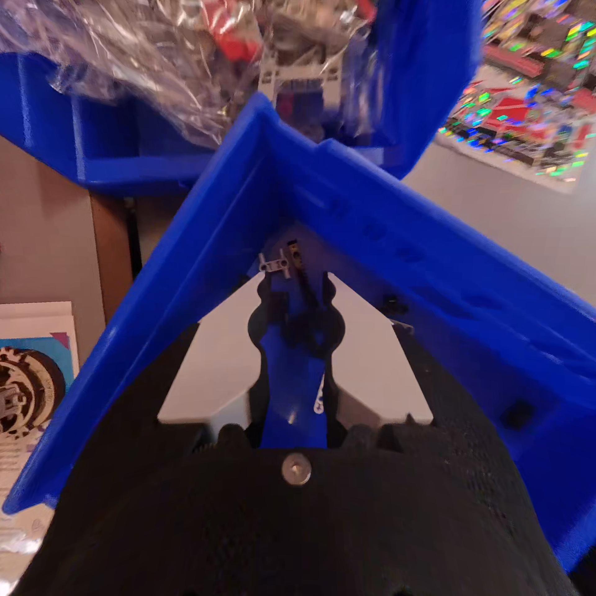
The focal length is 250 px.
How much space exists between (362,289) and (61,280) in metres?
0.212

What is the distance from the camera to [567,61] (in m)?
0.186

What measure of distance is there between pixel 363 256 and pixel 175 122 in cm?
13.9

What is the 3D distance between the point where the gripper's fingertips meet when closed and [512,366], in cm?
18.5

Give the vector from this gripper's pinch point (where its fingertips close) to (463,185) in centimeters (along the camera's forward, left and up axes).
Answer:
(4.1, -12.9, 7.3)

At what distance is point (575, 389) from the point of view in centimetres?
16.7

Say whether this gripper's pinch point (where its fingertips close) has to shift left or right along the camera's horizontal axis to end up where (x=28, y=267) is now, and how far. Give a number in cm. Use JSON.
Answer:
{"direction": "left", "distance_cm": 18.0}

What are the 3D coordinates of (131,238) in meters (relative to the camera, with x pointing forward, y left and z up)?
(0.205, 0.136, 0.049)

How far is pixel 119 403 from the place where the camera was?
0.216 feet

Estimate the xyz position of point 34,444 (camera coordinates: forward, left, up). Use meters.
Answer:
(0.174, 0.183, -0.102)

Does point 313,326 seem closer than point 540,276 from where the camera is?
No

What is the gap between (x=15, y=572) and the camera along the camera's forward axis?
183mm

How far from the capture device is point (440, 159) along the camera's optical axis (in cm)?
19.4

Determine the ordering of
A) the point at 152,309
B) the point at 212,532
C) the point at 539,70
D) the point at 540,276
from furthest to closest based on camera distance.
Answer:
the point at 539,70 > the point at 152,309 > the point at 540,276 > the point at 212,532

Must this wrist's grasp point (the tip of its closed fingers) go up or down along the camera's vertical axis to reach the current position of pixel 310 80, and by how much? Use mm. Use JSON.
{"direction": "up", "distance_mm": 92}

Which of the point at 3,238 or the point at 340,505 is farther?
the point at 3,238

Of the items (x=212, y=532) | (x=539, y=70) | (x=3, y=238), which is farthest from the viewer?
(x=539, y=70)

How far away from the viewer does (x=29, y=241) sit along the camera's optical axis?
166mm

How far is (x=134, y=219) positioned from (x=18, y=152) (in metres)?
0.071

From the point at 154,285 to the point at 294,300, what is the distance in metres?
0.110

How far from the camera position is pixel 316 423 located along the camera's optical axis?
0.206 metres

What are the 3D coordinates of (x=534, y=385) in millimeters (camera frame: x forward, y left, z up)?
(196, -185, -68)

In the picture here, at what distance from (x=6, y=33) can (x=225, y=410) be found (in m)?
0.180

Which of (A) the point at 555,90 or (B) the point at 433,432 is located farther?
(A) the point at 555,90

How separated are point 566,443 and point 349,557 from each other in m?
0.239

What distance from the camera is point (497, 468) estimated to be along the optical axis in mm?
54

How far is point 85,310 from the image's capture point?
0.168 metres
